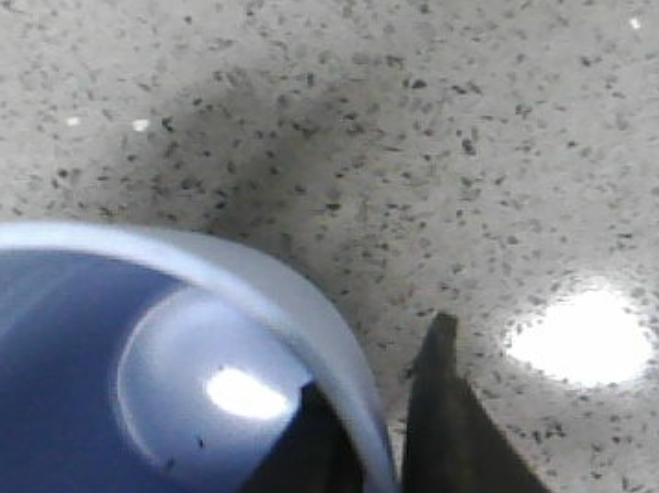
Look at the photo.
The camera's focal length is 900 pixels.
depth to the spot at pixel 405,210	202 mm
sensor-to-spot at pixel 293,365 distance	202 mm
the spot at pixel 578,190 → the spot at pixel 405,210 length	39 mm
